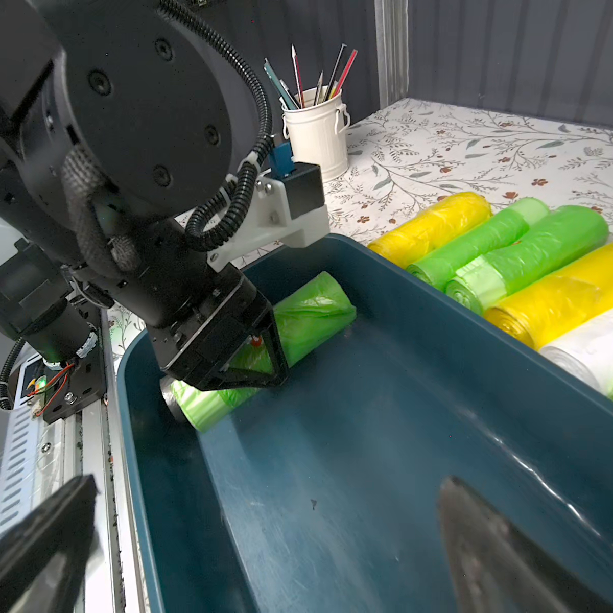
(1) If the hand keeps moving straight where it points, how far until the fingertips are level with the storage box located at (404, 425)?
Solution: 13.7 cm
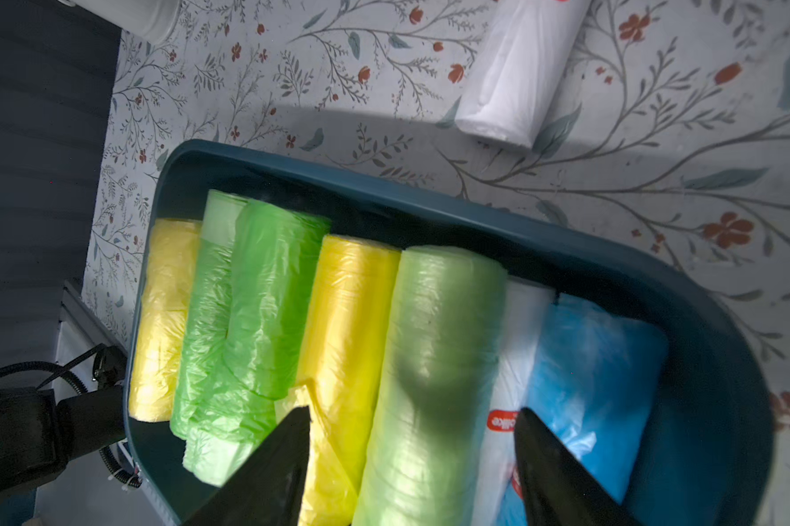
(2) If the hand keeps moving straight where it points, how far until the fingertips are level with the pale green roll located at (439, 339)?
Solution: 2.4 cm
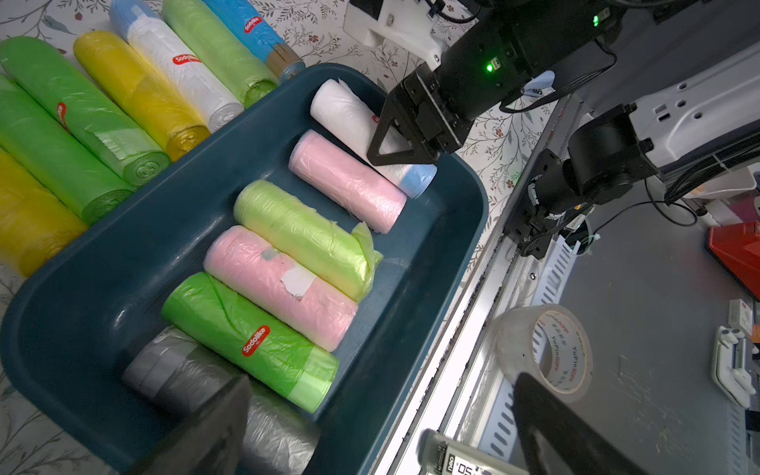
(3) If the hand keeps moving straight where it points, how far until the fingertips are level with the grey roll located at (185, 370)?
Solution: 7.2 cm
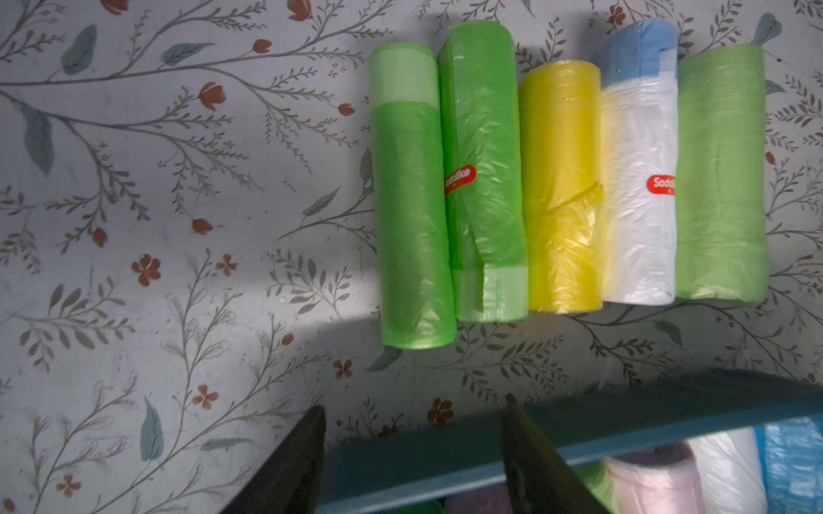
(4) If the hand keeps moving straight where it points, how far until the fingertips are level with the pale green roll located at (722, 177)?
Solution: 9.5 cm
